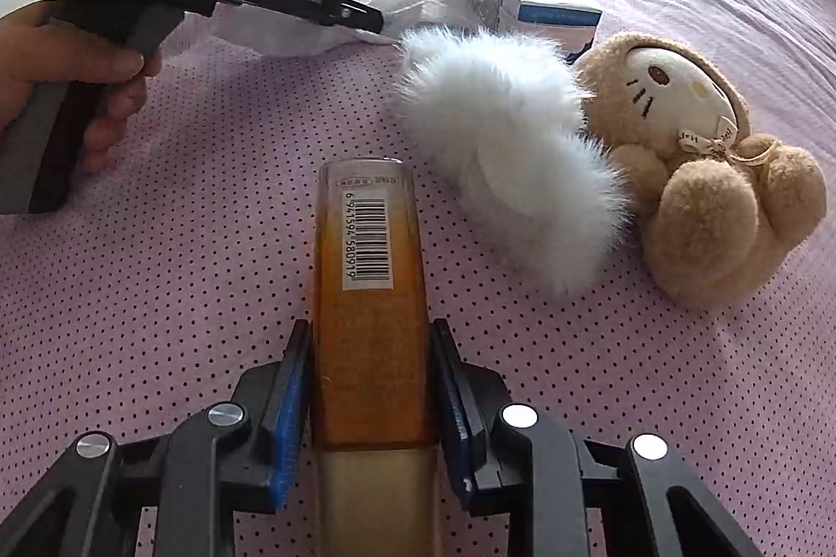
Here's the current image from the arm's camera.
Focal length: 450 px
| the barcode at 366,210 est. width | 1.2 cm. |
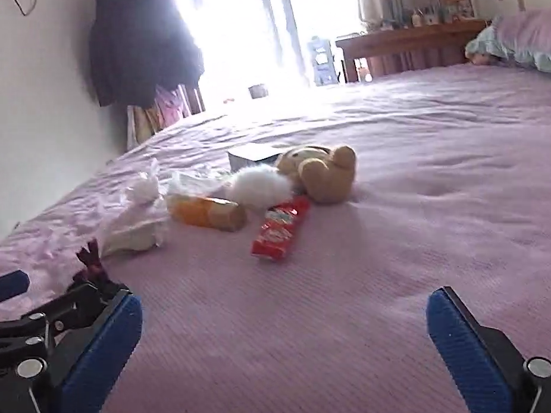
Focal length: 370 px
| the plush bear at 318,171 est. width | 8.5 cm. |
